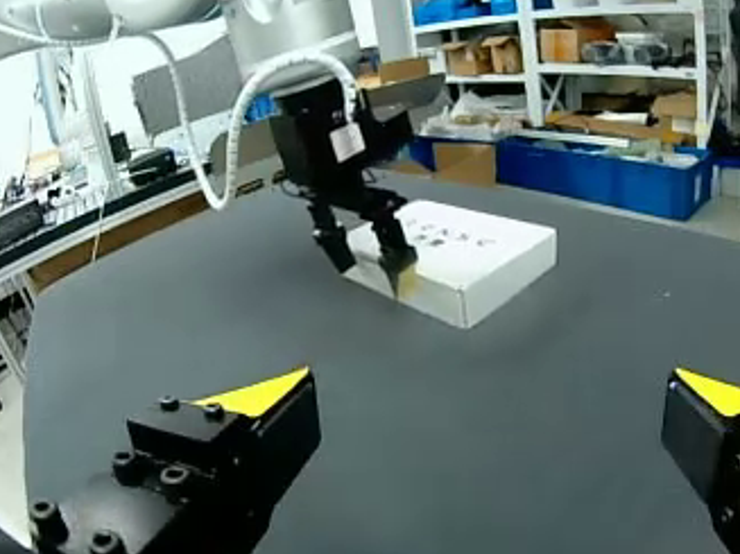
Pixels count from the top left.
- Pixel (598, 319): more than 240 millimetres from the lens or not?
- Yes.
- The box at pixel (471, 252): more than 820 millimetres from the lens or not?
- No.
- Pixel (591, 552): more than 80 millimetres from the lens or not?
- Yes.
